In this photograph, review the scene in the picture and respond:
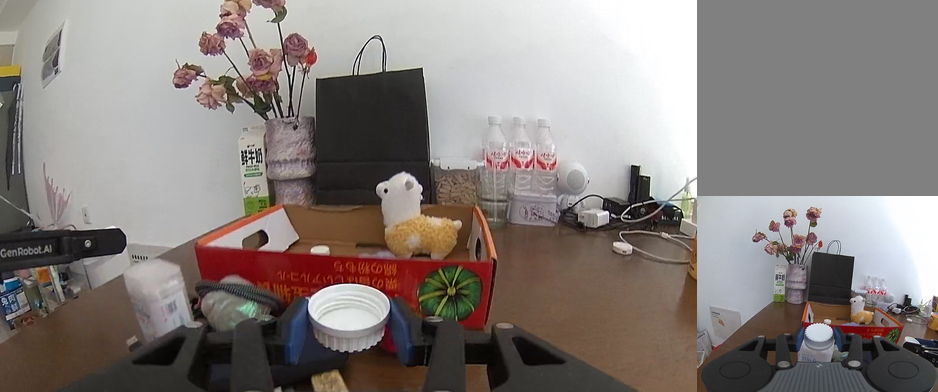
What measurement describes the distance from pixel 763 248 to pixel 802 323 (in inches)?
28.40

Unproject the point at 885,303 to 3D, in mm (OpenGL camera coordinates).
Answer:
(464, -58, -723)

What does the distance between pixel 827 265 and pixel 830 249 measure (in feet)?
0.521

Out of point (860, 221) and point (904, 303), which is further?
point (904, 303)

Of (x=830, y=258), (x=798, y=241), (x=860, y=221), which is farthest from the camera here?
(x=860, y=221)

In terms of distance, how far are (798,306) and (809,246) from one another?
40.7cm

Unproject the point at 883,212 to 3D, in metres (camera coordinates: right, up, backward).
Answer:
(0.547, 0.695, -0.732)

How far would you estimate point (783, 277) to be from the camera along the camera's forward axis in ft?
2.373

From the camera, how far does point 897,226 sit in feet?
2.463

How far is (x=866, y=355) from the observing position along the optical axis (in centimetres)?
23.8

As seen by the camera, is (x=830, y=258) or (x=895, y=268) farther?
(x=895, y=268)

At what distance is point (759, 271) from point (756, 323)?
527mm

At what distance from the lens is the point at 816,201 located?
721 mm

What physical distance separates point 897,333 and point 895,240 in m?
0.833

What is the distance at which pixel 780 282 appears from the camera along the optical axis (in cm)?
72.4

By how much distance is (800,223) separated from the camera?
0.752 meters

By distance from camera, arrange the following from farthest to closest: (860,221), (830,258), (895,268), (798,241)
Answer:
(895,268)
(860,221)
(830,258)
(798,241)

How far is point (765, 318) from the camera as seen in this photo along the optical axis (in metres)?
0.469

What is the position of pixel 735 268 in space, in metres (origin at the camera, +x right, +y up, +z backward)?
(-0.656, 0.212, -0.791)

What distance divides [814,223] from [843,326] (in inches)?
19.68

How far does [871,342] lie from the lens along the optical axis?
9.1 cm

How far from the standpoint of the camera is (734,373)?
40 millimetres

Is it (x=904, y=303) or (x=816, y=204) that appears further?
(x=904, y=303)
